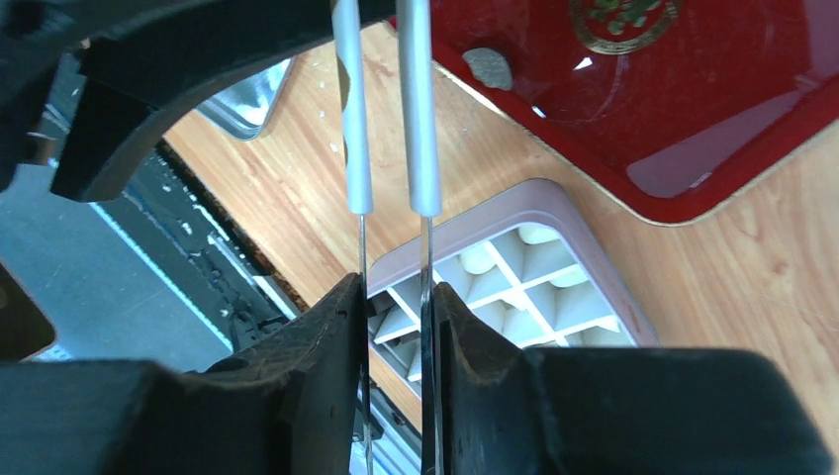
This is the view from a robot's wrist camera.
measured depth of the glossy red tray at (x=674, y=91): 9.4 inches
remaining end effector advance to the metal tray at (x=236, y=109): 7.8 inches
L/R of the metal tray at (x=236, y=109) w.r.t. gripper: left
end effector lateral offset to the glossy red tray at (x=674, y=91): right: 6.0 inches
